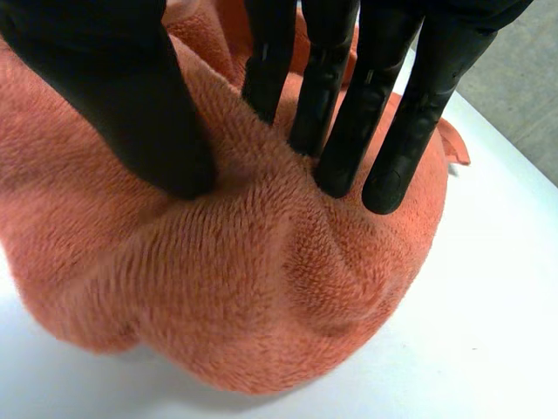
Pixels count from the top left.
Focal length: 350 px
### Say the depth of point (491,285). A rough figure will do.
25 cm.

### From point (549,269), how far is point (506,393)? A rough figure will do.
19 cm.

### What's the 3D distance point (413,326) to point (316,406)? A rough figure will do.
8 cm.

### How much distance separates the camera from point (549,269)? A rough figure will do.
32 cm.

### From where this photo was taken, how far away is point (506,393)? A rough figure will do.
18 cm.

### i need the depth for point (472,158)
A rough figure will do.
43 cm.

